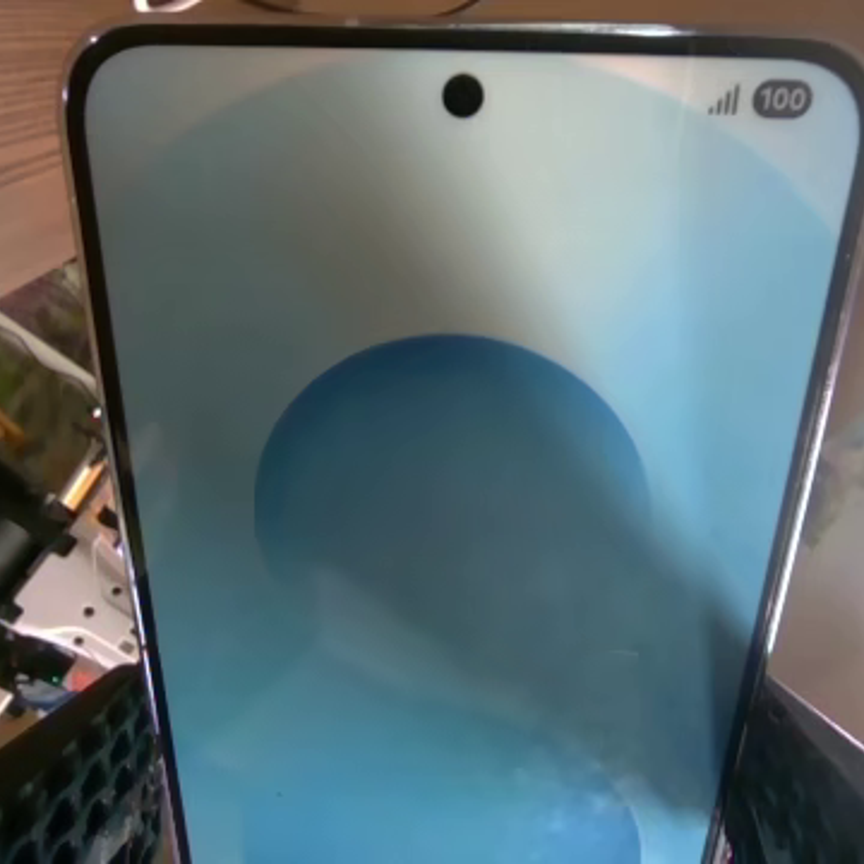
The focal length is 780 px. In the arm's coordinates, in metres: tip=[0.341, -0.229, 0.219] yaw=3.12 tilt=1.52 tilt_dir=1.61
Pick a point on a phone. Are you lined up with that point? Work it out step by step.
Phone: pixel (459, 457)
Spot straight below the gripper: (421, 698)
Offset right in the image: about 0.029 m
Offset up in the image: about 0.004 m
Image right, in the arm's axes = (cos(yaw), sin(yaw)) = (cos(3.12), sin(3.12)) = (-1.000, 0.022)
Image up, in the arm's axes = (-sin(yaw), cos(yaw)) = (-0.022, -1.000)
Move = offset right * image right + offset up * image up = 0.029 * (-1.000, 0.022) + 0.004 * (-0.022, -1.000) = (-0.029, -0.003) m
Target = tip + move = (0.341, -0.229) + (-0.029, -0.003) = (0.312, -0.232) m
Length of the move = sqrt((-0.029)^2 + (-0.003)^2) = 0.029 m
Lined up (within 0.02 m)? 0.029 >= 0.02, so no
